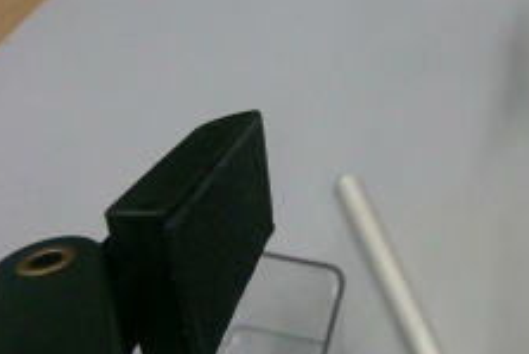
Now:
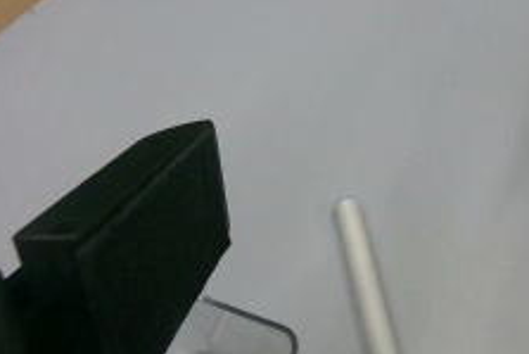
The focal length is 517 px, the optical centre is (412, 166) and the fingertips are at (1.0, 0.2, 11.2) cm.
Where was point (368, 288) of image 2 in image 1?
[381, 249]
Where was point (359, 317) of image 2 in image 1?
[375, 278]
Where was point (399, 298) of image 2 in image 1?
[408, 257]
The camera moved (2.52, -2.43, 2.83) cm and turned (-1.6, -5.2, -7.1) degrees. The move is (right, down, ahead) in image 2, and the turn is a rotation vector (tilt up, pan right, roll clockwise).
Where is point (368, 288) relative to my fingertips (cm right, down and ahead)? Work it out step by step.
In image 1: (381, 249)
Lens distortion: small
Without the rotation = (381, 249) rotated by (1.6, 5.2, 7.1) degrees = (419, 233)
Shift in y = 233 - 288 = -55 px
Pixels from centre = 233 - 166 = 67 px
Depth = (focal length * move down - pixels from centre * move ahead) / shift = (517 * (-2.43) - 67 * 2.83) / (-55) = (-1256.31 - 189.61) / (-55) = -1445.92 / (-55) = 26.3 cm
Right of the camera = (x - centre x) * depth / focal length = (368 - 412) * 26.3 / 517 = -2.2 cm
Down from the camera = (y - centre y) * depth / focal length = (288 - 166) * 26.3 / 517 = 6.2 cm
Offset = (right, down, depth) - fingertips = (-2.2, 6.2, 26.3) - (1.0, 0.2, 11.2) = (-3.2, 6.0, 15.1) cm
Between the fingers? no
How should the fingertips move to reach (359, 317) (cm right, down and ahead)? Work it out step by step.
In image 1: (375, 278)
Lens distortion: small
Without the rotation = (375, 278) rotated by (1.6, 5.2, 7.1) degrees = (409, 260)
Shift in y = 260 - 317 = -57 px
Pixels from centre = 260 - 166 = 94 px
Depth = (focal length * move down - pixels from centre * move ahead) / shift = (517 * (-2.43) - 94 * 2.83) / (-57) = (-1256.31 - 266.02) / (-57) = -1522.33 / (-57) = 26.7 cm
Right of the camera = (x - centre x) * depth / focal length = (359 - 412) * 26.7 / 517 = -2.7 cm
Down from the camera = (y - centre y) * depth / focal length = (317 - 166) * 26.7 / 517 = 7.8 cm
Offset = (right, down, depth) - fingertips = (-2.7, 7.8, 26.7) - (1.0, 0.2, 11.2) = (-3.7, 7.6, 15.5) cm
Between the fingers? no
